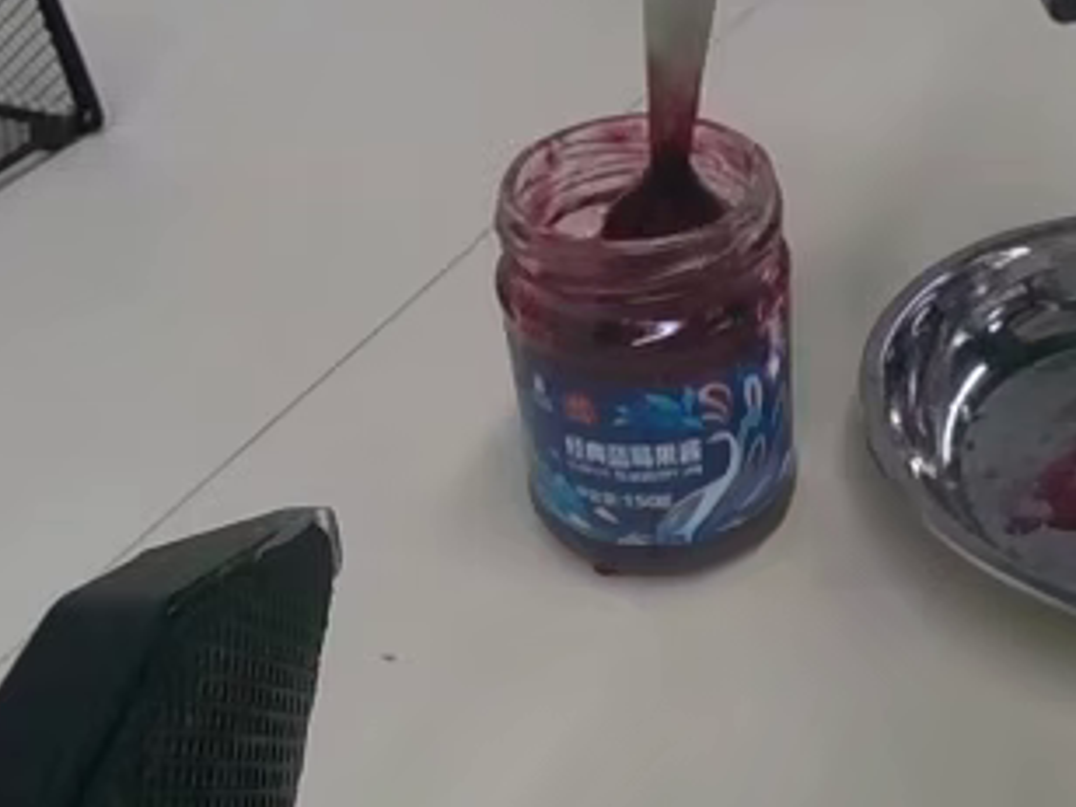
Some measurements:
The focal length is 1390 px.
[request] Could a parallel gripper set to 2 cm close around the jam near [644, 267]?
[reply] no
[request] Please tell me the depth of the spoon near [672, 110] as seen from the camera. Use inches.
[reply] ~9.7 in
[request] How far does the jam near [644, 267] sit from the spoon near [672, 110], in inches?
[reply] ~1.2 in
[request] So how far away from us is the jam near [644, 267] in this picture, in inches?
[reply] ~9.2 in
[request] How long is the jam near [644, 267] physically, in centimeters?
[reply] ~8.8 cm
